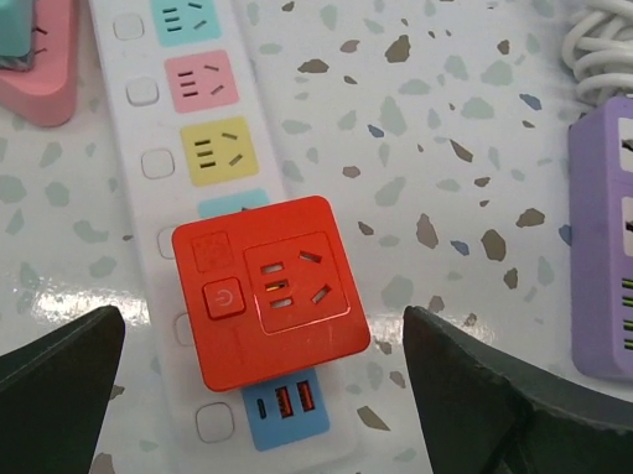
Q: Could you tell me the width of the red cube socket located at 268,282?
A: 5.7 centimetres.
Q: Which is farther from the spot the photo was taken from, the purple power strip located at 622,292 or the red cube socket located at 268,282?
A: The purple power strip.
